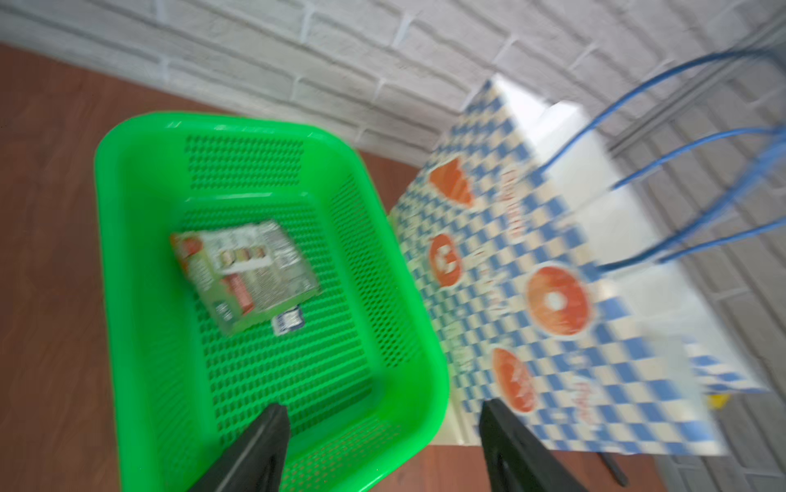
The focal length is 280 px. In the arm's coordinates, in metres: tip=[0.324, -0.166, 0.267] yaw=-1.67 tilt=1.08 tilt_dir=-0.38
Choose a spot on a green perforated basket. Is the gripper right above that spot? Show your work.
Green perforated basket: at (128, 297)
Spot straight below the gripper: (272, 422)
Offset right in the image ≈ -0.133 m
Offset up in the image ≈ 0.074 m
Image right, in the arm's axes = (cos(yaw), sin(yaw)) = (cos(-1.67), sin(-1.67)) = (-0.099, -0.995)
Image up, in the arm's axes = (-sin(yaw), cos(yaw)) = (0.995, -0.099)
Move = offset right * image right + offset up * image up = -0.133 * (-0.099, -0.995) + 0.074 * (0.995, -0.099) = (0.087, 0.125) m
New position = tip + move = (0.324, -0.166) + (0.087, 0.125) = (0.411, -0.041) m
Length of the move = sqrt(0.087^2 + 0.125^2) = 0.152 m
Lined up (within 0.02 m)? 0.152 >= 0.02, so no
